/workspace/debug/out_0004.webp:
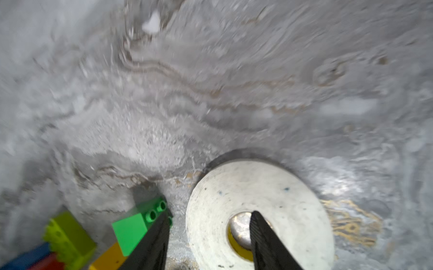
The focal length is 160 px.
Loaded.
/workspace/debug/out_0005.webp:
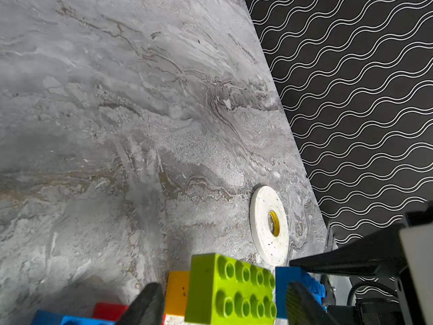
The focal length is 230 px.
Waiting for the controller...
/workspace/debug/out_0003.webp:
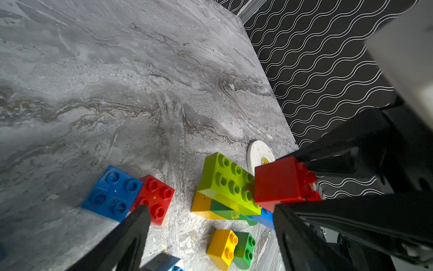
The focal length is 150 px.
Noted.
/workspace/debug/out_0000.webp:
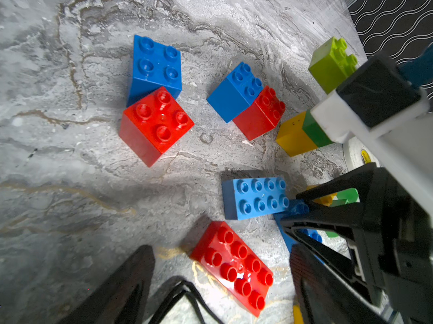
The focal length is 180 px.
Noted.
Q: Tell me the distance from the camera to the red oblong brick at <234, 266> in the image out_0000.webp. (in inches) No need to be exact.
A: 5
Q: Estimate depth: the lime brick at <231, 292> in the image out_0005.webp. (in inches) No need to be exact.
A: 5
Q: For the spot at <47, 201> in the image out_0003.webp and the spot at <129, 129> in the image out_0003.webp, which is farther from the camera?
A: spot at <129, 129> in the image out_0003.webp
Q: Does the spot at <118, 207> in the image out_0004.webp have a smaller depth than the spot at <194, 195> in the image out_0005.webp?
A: yes
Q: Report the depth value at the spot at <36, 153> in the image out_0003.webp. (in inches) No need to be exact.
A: 5
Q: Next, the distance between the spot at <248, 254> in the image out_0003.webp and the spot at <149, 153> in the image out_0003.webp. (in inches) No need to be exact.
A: 7
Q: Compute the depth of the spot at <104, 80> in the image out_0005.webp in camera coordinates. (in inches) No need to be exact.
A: 8
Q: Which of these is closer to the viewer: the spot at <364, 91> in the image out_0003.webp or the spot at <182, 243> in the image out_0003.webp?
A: spot at <182, 243> in the image out_0003.webp
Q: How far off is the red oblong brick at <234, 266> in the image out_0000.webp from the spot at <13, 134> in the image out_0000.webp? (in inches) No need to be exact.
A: 6
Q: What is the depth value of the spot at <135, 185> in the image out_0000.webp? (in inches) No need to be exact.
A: 5
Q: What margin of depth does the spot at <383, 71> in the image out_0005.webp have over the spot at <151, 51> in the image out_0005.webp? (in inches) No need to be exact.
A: 10
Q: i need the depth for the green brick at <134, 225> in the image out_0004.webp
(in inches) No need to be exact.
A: 6
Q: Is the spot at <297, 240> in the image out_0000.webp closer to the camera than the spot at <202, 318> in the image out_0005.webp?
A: no
